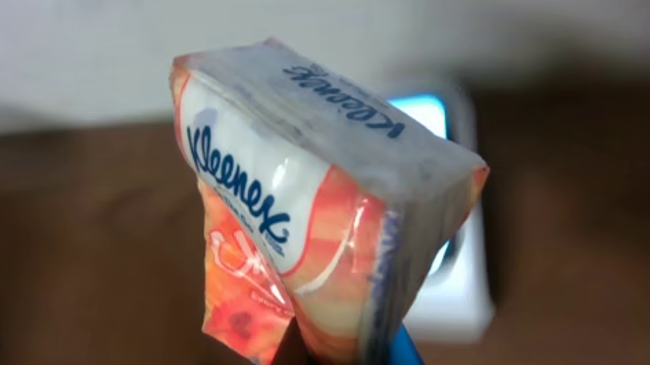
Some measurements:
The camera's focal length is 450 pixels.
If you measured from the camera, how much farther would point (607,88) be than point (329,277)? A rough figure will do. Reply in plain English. About 8 inches.
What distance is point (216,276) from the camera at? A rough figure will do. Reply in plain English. It's 4 inches away.
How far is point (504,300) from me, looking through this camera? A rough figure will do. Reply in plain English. Close to 10 inches.
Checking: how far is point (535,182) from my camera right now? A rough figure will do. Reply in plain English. Estimated at 11 inches.
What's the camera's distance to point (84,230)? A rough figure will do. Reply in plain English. The camera is 17 inches from point (84,230).
